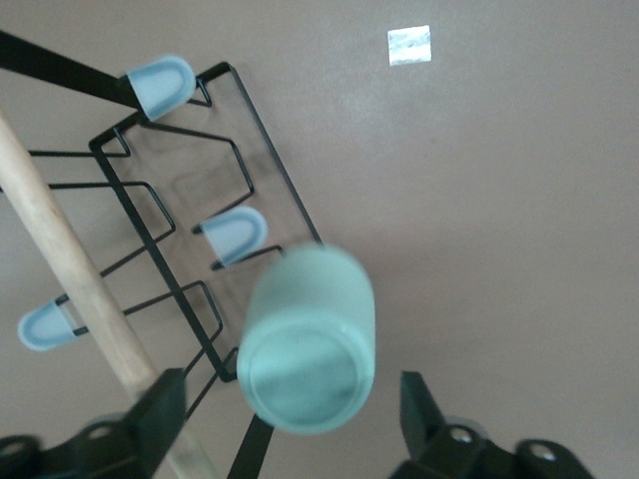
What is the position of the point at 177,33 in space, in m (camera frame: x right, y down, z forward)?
(-0.111, -0.160, 0.294)

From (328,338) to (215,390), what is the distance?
8.89 inches

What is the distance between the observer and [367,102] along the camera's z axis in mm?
291

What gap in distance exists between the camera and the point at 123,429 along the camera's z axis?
0.363 feet

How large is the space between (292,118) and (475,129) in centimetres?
13.9

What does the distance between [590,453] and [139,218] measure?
1.403 ft

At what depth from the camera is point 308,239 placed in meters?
0.31

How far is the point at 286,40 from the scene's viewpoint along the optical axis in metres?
0.29

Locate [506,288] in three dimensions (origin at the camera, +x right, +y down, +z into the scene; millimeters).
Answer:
(147, 38, 306)

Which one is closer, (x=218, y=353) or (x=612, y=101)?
(x=612, y=101)

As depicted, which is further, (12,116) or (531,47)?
(12,116)

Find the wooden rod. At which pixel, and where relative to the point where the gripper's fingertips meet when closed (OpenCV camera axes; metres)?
[75,274], offset (-0.082, -0.047, -0.019)

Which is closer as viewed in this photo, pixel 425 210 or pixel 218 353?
pixel 425 210

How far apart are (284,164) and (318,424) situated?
0.20 meters

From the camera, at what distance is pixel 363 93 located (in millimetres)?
290

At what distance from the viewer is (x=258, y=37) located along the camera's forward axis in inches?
11.41

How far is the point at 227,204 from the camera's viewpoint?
314mm

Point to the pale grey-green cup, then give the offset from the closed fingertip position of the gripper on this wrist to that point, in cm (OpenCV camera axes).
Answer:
[307,338], offset (0.4, -1.8, 0.2)

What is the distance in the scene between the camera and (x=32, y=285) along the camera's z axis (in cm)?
34.4
